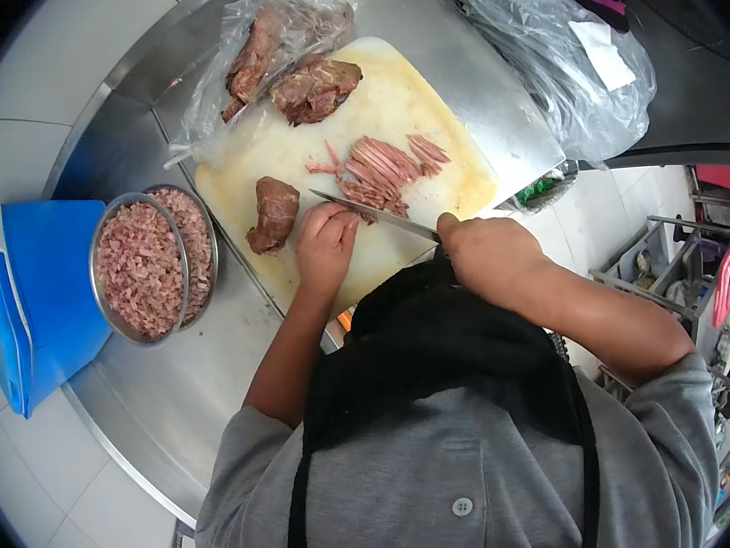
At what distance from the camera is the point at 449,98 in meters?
0.38

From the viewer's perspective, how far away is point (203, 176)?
38.3cm

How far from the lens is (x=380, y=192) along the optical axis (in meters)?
0.38

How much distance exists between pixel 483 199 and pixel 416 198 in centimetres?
10.6

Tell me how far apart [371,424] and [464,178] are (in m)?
0.35

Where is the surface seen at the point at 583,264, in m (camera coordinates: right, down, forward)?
(1.234, -0.067, 1.239)

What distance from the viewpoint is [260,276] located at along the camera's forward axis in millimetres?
429

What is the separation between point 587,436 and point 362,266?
0.35 metres

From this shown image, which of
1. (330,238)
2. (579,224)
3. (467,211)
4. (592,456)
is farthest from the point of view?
(579,224)

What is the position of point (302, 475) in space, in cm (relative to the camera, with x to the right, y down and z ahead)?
(-4.6, 14.4, 16.1)

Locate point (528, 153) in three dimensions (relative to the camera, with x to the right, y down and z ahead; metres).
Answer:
(0.283, -0.215, 0.397)

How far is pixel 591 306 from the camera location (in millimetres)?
183

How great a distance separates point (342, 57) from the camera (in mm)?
338

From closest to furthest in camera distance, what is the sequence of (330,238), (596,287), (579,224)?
(596,287)
(330,238)
(579,224)

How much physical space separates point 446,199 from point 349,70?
0.24m

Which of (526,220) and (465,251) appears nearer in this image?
(465,251)

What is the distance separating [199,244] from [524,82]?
2.054 feet

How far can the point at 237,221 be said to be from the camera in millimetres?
401

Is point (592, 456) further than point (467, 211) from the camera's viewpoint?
No

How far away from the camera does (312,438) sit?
0.20 meters

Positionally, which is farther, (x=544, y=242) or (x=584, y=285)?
(x=544, y=242)

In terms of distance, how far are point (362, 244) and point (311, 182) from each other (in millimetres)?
120

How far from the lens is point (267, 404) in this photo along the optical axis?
12.61 inches
